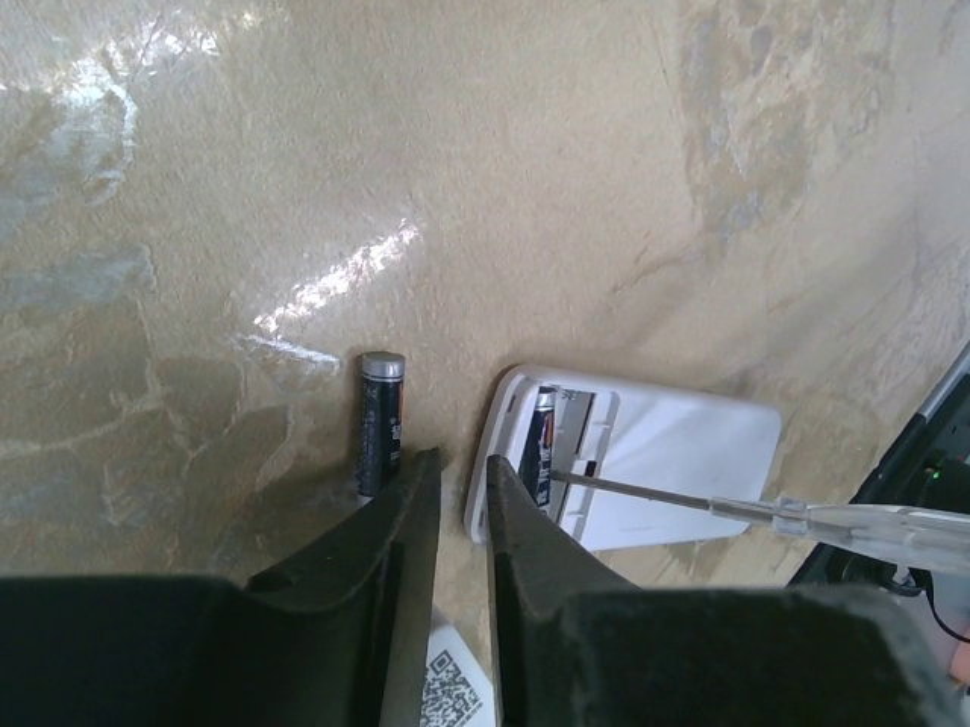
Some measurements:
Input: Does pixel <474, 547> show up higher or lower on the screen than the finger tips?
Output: Lower
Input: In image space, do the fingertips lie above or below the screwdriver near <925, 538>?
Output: Above
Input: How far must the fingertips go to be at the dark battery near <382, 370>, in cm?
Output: About 3.4 cm
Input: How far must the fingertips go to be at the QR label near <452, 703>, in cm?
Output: About 6.4 cm
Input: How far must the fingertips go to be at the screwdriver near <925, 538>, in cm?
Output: About 10.4 cm
